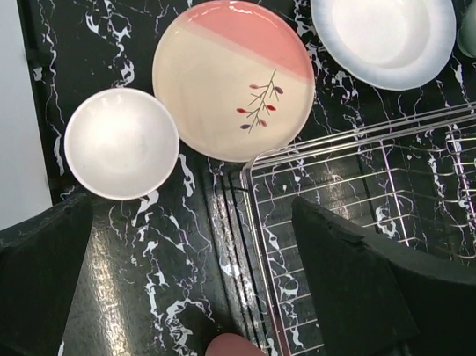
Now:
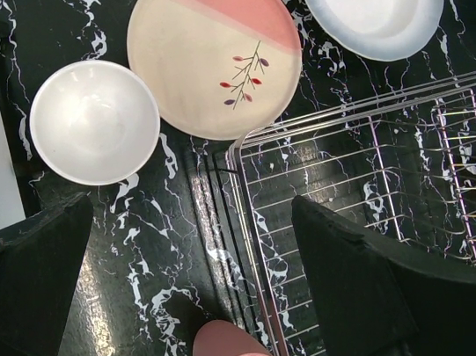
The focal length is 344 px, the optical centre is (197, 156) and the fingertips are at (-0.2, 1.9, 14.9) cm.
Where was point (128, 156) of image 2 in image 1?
[149, 173]
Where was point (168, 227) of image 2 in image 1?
[184, 241]
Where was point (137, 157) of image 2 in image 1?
[158, 175]
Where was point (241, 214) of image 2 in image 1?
[253, 232]
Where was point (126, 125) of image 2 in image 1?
[148, 146]
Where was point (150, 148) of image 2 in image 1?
[170, 167]
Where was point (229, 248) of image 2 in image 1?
[242, 264]
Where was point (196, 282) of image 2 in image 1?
[209, 296]
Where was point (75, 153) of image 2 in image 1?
[102, 170]
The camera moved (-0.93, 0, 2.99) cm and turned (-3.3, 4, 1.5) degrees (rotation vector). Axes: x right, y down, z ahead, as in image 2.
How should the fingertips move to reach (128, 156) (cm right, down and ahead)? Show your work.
In image 1: (149, 173)
Lens distortion: small
Corrected for the turn = (149, 173) rotated by (3.3, -4, -1.5) degrees = (125, 155)
Parallax in x = 125 - 128 = -3 px, too small to triangulate
Estimated depth ≈ 34.6 cm
Right of the camera = (x - centre x) × depth / focal length = (128 - 197) × 34.6 / 344 = -6.9 cm
Down from the camera = (y - centre y) × depth / focal length = (156 - 156) × 34.6 / 344 = 0.0 cm
Offset = (right, down, depth) - fingertips = (-6.9, 0.0, 34.6) - (-0.2, 1.9, 14.9) = (-6.7, -1.9, 19.7) cm
Between the fingers? no
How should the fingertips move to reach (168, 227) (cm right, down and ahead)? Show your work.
In image 1: (184, 241)
Lens distortion: small
Corrected for the turn = (184, 241) rotated by (3.3, -4, -1.5) degrees = (162, 221)
Parallax in x = 162 - 168 = -6 px, too small to triangulate
Estimated depth ≈ 38.4 cm
Right of the camera = (x - centre x) × depth / focal length = (168 - 197) × 38.4 / 344 = -3.2 cm
Down from the camera = (y - centre y) × depth / focal length = (227 - 156) × 38.4 / 344 = 7.9 cm
Offset = (right, down, depth) - fingertips = (-3.2, 7.9, 38.4) - (-0.2, 1.9, 14.9) = (-3.0, 6.0, 23.5) cm
Between the fingers? no
